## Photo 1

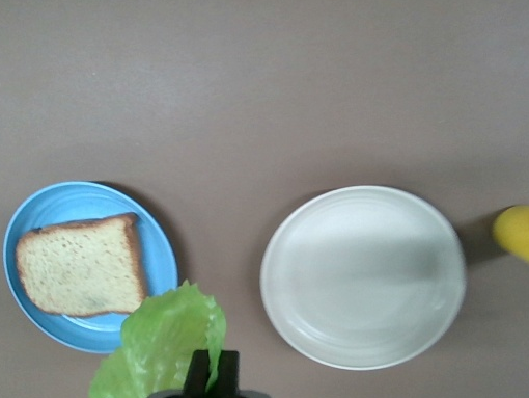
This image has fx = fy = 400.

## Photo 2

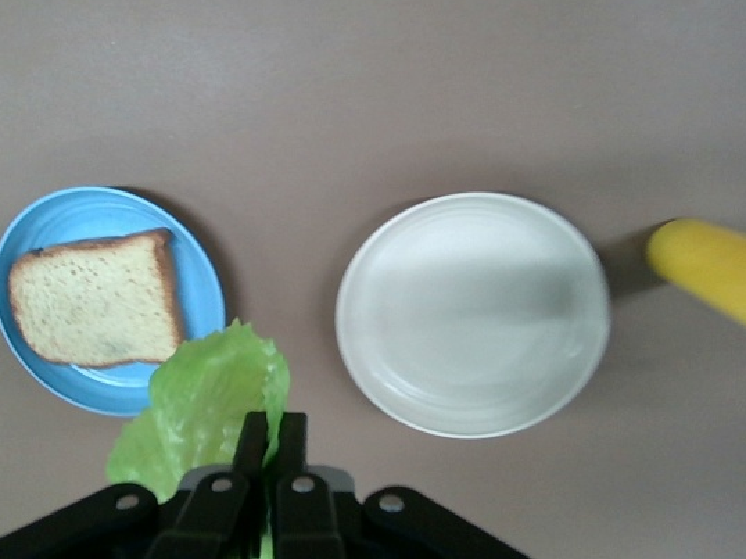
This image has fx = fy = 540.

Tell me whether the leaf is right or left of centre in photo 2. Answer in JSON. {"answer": "left"}
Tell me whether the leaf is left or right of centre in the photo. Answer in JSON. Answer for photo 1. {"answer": "left"}
